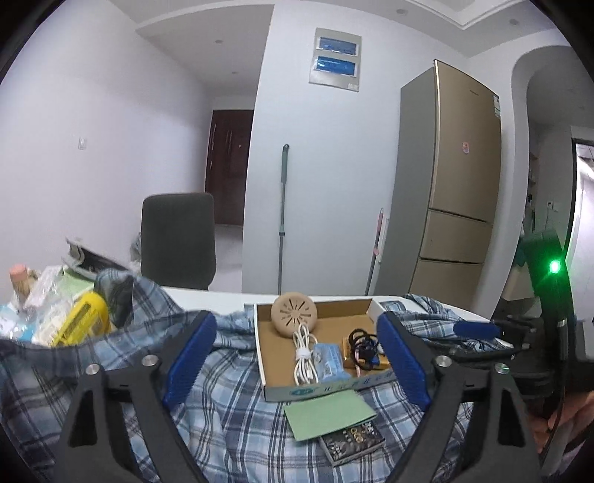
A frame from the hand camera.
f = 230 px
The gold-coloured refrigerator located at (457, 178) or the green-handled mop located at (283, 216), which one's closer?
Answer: The gold-coloured refrigerator
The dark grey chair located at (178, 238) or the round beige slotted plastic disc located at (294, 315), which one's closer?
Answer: The round beige slotted plastic disc
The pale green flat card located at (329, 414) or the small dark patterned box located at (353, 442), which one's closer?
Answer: The small dark patterned box
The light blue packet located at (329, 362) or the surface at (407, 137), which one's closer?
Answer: The light blue packet located at (329, 362)
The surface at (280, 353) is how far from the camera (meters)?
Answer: 0.337 meters
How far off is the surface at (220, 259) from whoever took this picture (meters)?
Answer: 2.699 meters
